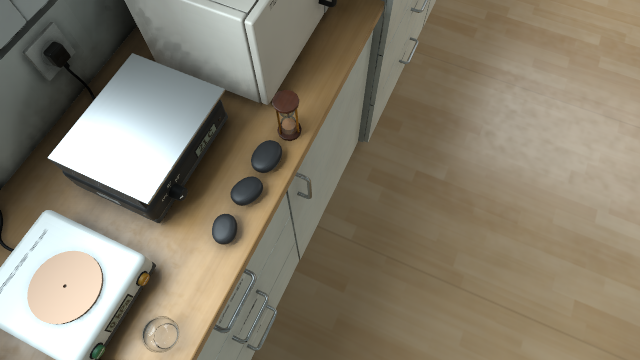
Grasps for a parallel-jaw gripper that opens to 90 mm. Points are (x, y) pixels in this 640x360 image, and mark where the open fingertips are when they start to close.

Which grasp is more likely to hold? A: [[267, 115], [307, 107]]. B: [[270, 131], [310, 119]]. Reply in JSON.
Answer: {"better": "A", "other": "slips"}

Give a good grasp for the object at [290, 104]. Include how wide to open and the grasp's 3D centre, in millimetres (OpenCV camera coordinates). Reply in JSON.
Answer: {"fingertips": [[268, 112], [304, 108]], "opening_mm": 71, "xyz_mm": [-65, -136, 871]}

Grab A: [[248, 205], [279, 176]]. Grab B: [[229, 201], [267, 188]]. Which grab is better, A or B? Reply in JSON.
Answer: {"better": "B", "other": "finger_hits_object"}

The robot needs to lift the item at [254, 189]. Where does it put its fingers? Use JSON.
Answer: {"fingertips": [[227, 200], [267, 185]]}

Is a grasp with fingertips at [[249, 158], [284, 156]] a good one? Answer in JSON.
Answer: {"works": true}

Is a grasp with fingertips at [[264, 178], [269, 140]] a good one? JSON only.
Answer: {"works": false, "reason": "blocked"}

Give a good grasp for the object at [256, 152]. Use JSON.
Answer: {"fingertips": [[246, 158], [288, 158]]}

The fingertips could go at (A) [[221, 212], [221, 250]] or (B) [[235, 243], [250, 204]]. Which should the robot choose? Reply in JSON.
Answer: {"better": "A", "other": "slips"}

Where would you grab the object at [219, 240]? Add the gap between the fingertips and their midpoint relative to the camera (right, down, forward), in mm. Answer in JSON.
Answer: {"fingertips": [[208, 241], [242, 220]], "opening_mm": 73, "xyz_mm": [-179, 96, 844]}

